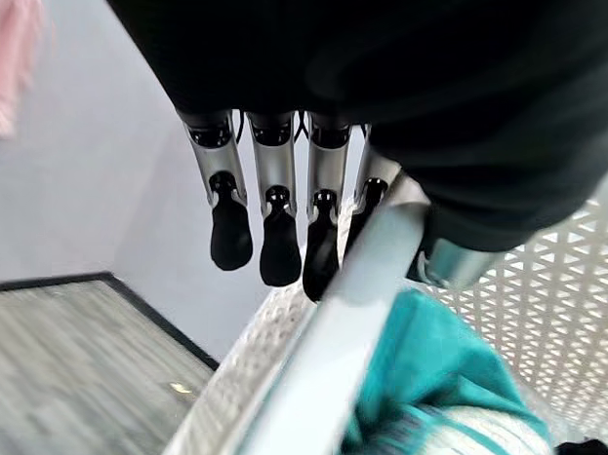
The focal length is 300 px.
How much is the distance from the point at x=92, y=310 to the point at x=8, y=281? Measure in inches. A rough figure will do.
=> 10 in
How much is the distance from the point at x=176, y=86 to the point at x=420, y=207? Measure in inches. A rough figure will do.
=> 3 in
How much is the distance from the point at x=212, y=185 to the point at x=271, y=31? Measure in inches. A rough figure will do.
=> 3 in
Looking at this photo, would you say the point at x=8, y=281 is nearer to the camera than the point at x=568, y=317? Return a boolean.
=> False
